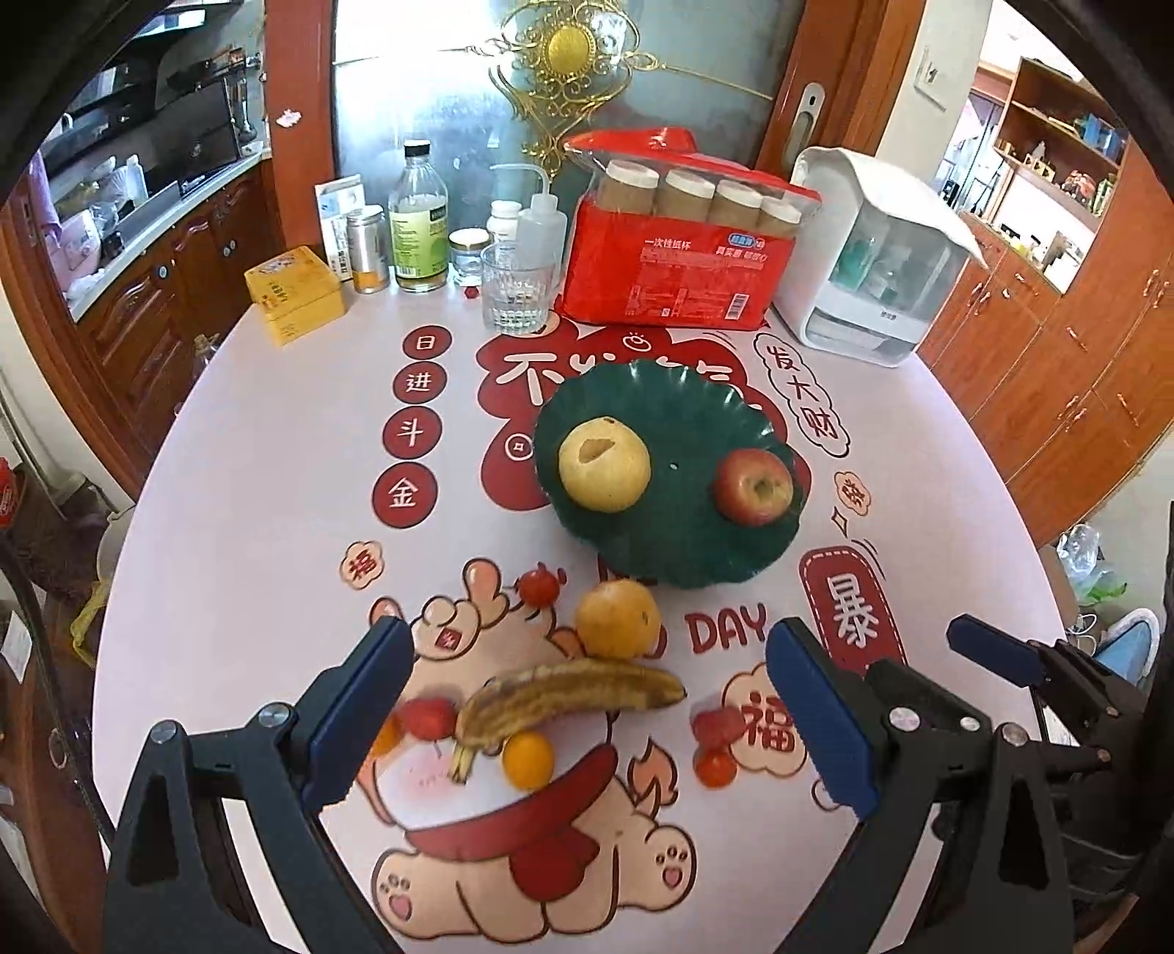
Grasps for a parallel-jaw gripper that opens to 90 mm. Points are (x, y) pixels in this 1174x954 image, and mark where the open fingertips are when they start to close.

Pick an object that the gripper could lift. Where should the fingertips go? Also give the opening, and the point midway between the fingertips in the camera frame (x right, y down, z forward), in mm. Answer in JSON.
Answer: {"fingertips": [[536, 624], [536, 567]], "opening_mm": 43, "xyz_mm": [-34, 68, 310]}

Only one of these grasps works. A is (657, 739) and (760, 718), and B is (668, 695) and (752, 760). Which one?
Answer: A

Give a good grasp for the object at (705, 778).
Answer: [[661, 770], [761, 732]]

